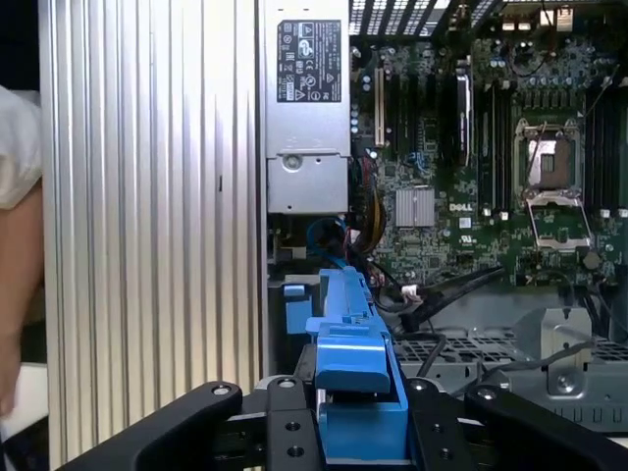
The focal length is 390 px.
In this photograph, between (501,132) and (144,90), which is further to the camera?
(144,90)

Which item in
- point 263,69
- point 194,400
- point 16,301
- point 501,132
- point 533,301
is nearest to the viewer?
point 194,400

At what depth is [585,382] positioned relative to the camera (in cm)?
37.2

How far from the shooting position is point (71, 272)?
47.6cm

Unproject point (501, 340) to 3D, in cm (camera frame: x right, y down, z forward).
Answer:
(21.6, 11.6, 44.5)

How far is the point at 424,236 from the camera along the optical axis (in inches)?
17.63

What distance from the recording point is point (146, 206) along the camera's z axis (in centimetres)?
47.1

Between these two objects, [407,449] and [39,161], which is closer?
[407,449]

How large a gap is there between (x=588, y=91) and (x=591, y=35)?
6.3 centimetres

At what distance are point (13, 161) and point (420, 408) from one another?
22.16 inches

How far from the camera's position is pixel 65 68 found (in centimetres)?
46.7

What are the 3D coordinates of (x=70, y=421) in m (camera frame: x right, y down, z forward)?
(-0.308, 0.229, 0.482)

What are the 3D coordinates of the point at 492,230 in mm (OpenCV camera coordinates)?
(205, -11, 447)

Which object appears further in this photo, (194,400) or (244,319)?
(244,319)

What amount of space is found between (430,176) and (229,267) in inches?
10.27

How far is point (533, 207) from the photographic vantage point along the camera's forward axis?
1.453 feet

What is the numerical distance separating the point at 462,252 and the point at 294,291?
23.3cm

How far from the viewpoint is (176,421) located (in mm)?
92

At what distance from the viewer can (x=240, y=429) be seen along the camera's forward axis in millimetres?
102

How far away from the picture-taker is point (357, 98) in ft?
1.431

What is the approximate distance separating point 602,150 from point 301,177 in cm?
36.6

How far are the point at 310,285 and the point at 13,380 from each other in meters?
0.555

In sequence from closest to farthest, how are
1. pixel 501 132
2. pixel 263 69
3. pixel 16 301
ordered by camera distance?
1. pixel 263 69
2. pixel 501 132
3. pixel 16 301
